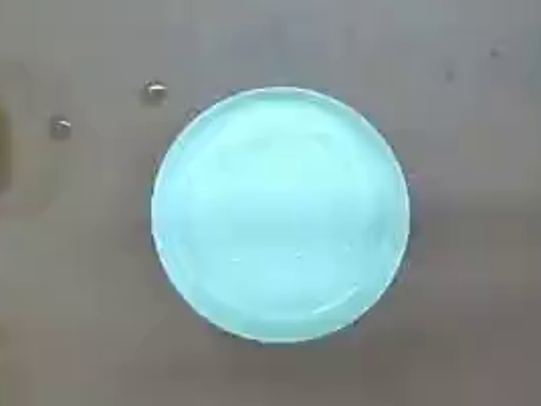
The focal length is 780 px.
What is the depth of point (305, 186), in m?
0.57
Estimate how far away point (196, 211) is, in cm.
57.0
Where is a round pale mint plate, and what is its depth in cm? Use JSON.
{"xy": [281, 192], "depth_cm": 56.8}
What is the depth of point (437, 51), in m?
0.55
